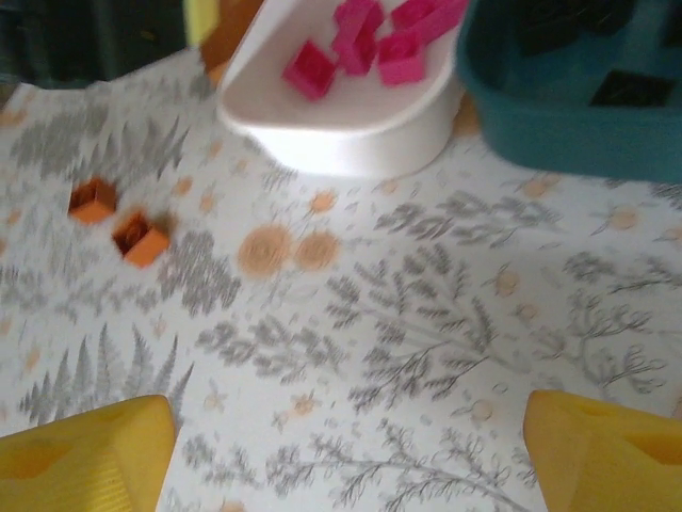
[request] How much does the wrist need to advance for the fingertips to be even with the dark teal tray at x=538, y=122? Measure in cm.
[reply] About 13.0 centimetres.
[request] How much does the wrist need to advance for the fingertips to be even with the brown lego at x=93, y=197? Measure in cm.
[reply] About 28.2 centimetres.
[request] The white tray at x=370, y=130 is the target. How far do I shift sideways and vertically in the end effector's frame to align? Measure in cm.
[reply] 1.4 centimetres right and 3.9 centimetres up.
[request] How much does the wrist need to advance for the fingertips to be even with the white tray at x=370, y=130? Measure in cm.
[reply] About 15.8 centimetres.
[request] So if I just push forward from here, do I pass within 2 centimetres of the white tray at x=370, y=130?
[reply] No.
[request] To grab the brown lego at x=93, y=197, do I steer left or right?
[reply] Left.
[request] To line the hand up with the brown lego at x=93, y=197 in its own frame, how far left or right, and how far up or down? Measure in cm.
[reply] 21.9 centimetres left and 3.6 centimetres down.
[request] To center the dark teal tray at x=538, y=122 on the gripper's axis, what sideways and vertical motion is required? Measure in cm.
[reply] 9.0 centimetres right and 4.7 centimetres up.
